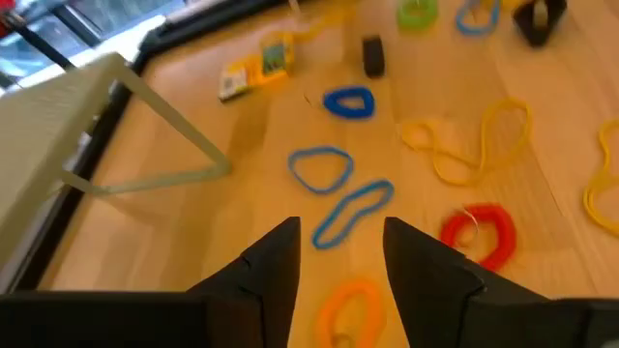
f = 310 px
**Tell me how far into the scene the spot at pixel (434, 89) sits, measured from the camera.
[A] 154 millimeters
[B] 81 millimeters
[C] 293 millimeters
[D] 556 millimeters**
C

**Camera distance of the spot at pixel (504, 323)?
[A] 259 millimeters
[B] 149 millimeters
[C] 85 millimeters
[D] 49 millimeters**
D

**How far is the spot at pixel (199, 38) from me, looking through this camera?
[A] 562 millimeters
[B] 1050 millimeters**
A

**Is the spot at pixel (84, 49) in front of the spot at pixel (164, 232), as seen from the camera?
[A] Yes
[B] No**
B

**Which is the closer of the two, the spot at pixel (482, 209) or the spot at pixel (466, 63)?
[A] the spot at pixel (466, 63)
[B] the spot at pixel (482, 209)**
B

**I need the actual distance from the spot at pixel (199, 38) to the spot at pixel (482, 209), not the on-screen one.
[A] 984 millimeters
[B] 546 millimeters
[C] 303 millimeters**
B

